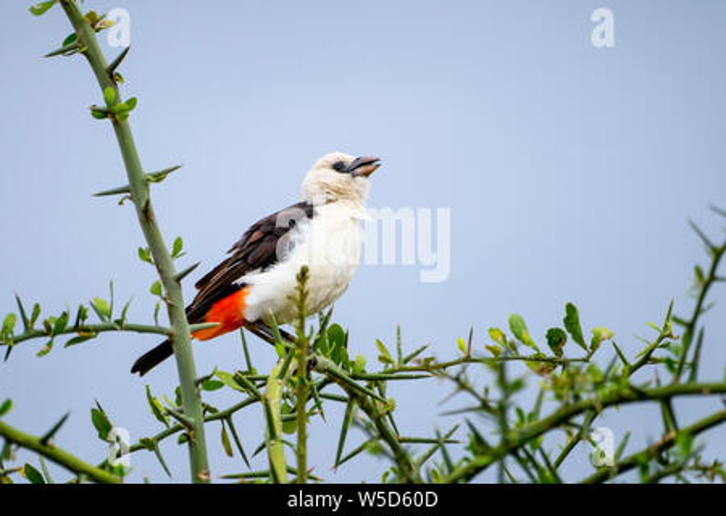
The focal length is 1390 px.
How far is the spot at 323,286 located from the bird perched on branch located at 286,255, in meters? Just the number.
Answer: 0.032
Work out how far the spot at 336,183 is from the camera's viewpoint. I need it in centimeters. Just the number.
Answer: 80.5
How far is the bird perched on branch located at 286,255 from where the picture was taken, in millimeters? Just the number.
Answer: 735
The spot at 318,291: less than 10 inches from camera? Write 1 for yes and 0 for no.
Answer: 0
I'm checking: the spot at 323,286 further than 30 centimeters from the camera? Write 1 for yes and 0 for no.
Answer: 1
